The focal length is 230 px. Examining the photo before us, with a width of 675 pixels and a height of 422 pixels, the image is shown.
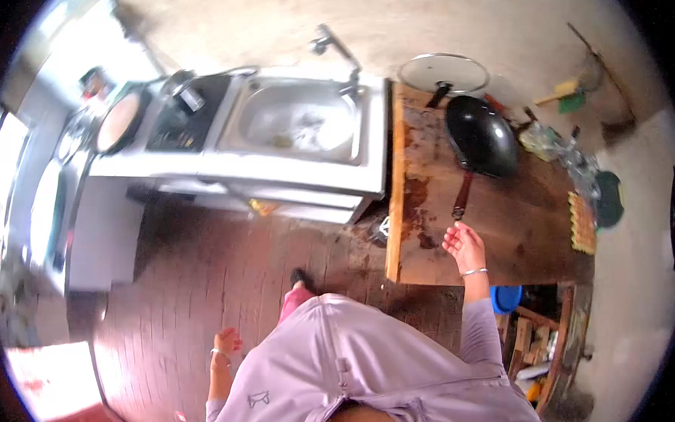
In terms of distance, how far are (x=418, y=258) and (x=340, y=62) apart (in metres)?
0.725

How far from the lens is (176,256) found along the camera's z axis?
1.270 metres

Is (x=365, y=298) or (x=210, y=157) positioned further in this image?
(x=365, y=298)

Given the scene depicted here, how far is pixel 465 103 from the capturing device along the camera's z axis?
715 millimetres

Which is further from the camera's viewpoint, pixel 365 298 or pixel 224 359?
pixel 365 298

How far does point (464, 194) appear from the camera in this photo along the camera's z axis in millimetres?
565

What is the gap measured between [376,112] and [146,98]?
101.2 centimetres

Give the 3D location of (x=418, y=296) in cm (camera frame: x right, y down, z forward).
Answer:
(49.5, 51.4, 128.3)

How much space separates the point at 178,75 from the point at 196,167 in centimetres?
39.8

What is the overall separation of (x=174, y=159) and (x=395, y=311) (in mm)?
1402

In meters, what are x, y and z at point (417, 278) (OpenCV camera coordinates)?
(0.237, 0.198, 0.638)

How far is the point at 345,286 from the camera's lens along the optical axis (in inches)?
50.29

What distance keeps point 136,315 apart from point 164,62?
1.773m

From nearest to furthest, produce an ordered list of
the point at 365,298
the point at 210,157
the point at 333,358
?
the point at 333,358, the point at 210,157, the point at 365,298

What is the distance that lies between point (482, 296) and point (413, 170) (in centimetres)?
46.0

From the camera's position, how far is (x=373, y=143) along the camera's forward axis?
2.402ft

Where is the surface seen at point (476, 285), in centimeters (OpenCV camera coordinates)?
(27.1, 14.3, 37.6)

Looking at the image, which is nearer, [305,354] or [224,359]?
[305,354]

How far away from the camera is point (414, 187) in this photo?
2.255ft

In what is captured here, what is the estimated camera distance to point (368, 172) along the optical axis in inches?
27.70

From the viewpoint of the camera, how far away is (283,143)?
81.3cm

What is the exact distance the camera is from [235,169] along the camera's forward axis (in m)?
0.694

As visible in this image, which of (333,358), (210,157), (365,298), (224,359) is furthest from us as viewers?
(365,298)
